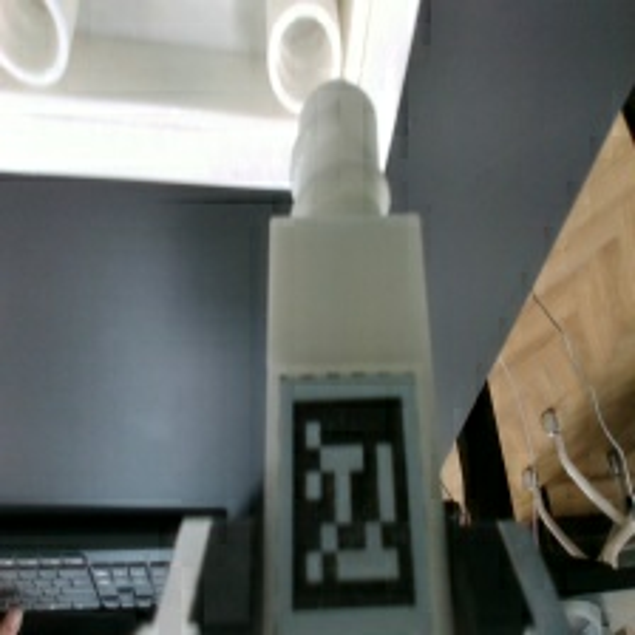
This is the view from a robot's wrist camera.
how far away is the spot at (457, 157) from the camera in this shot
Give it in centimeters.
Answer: Looks like 27.5 cm.
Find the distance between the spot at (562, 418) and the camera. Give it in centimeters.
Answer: Around 230.4 cm.
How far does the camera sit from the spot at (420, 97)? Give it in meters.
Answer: Estimated at 0.251 m.
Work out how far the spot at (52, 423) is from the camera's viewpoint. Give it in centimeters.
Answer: Approximately 37.5 cm.
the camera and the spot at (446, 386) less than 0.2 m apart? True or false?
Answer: false
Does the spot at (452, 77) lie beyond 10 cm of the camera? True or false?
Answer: true
